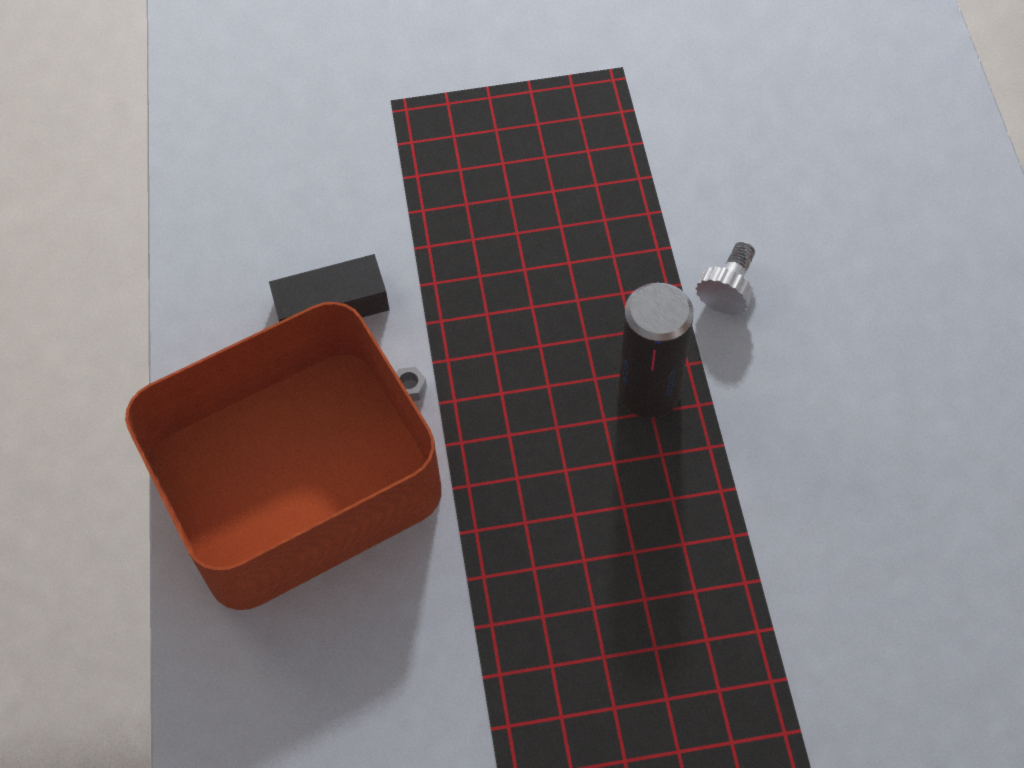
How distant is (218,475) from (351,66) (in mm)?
455

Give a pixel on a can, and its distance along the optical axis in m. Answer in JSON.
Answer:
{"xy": [654, 349], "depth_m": 1.094}

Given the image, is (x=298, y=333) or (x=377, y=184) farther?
(x=377, y=184)

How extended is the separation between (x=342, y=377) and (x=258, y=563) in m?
0.21

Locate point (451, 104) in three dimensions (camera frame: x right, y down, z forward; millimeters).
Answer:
(-58, -270, 1370)

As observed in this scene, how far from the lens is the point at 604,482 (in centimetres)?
116.9

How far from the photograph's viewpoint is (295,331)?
1.17 meters

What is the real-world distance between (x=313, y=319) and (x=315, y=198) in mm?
190

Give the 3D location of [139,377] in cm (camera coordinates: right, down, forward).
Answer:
(-52.6, -0.9, 200.2)

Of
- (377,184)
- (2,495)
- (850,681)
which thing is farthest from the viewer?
(2,495)

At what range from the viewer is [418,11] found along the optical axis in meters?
1.43

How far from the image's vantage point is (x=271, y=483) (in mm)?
1173

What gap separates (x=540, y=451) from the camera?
1184 mm

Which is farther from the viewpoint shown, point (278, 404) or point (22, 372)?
point (22, 372)

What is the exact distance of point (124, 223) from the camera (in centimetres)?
213.4

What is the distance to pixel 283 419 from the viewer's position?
120.2 centimetres

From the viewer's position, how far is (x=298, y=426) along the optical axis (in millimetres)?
1199

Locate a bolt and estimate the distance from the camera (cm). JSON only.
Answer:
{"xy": [728, 282], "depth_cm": 120.6}

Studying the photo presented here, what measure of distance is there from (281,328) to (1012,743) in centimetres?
65.1
